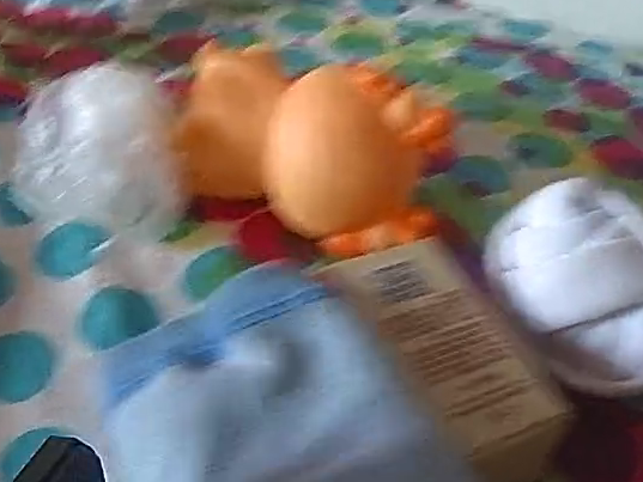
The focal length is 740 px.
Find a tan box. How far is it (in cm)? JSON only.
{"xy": [453, 353], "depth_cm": 16.3}
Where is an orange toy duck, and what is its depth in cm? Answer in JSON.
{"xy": [321, 138], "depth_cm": 20.2}
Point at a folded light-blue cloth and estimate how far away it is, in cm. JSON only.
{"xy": [297, 473], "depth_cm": 12.3}
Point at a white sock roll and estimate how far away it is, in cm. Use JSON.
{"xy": [596, 293], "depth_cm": 17.5}
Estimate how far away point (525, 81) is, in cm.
32.0
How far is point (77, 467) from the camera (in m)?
0.10
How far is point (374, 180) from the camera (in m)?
0.20
